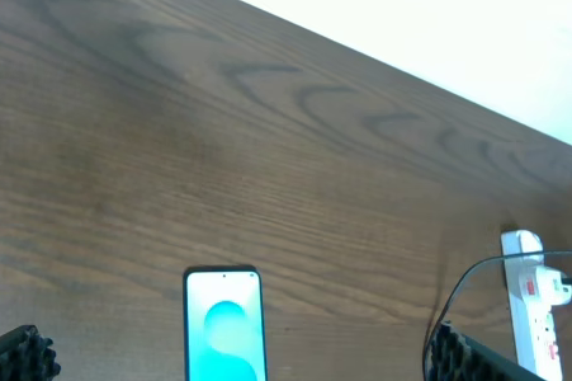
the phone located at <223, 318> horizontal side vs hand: left
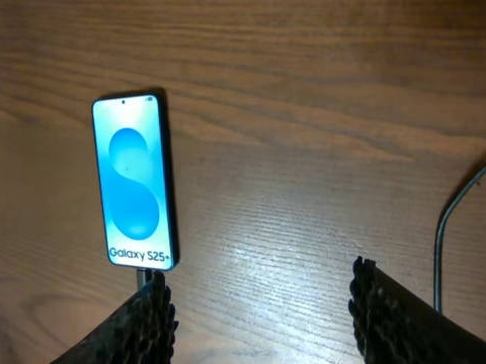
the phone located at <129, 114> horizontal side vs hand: left
